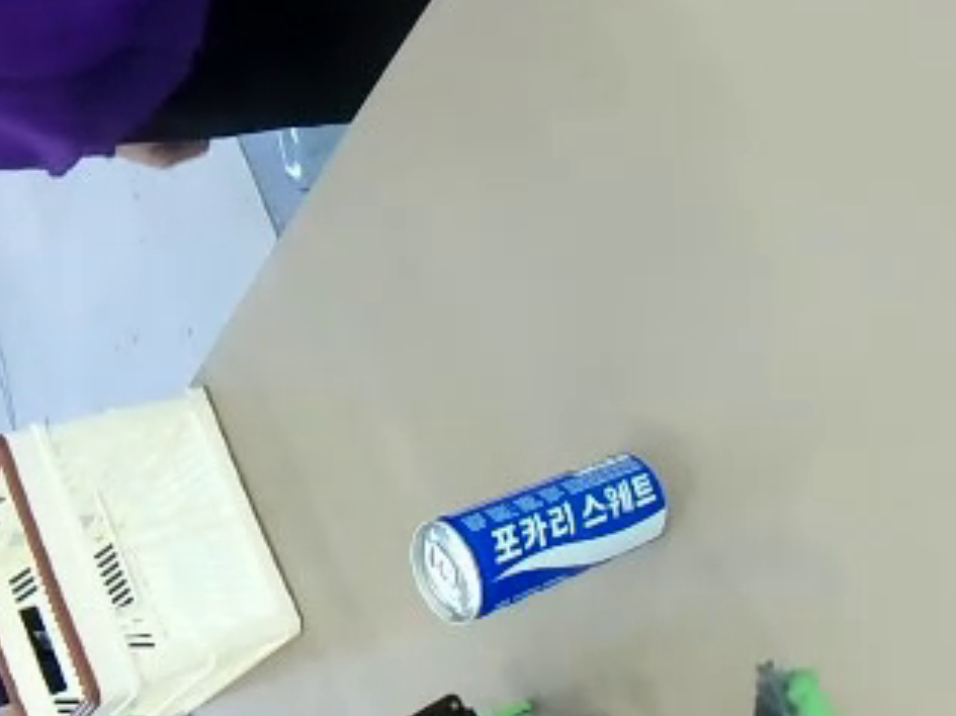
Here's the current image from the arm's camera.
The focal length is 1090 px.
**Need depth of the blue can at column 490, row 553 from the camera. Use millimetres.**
503 mm

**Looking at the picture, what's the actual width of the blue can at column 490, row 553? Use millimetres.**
46 mm

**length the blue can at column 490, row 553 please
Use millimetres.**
139 mm

